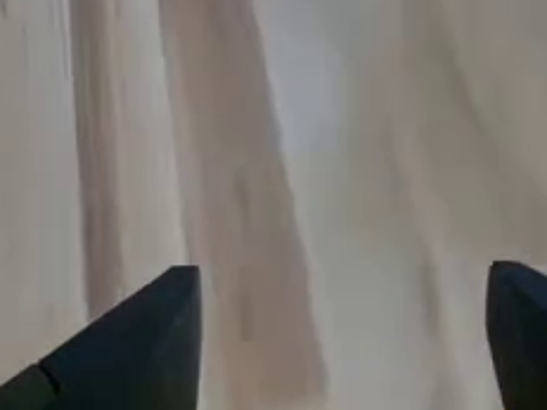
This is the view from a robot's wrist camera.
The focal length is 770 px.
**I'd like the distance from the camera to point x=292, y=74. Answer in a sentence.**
It's about 30.7 cm away.

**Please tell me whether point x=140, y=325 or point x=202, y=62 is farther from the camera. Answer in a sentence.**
It's point x=202, y=62.

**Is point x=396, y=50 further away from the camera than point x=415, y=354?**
yes

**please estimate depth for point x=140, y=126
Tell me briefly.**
Approximately 32.1 cm.

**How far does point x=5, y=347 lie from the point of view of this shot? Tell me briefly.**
Close to 30.4 cm.

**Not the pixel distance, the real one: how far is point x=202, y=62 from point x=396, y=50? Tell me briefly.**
~8.2 cm

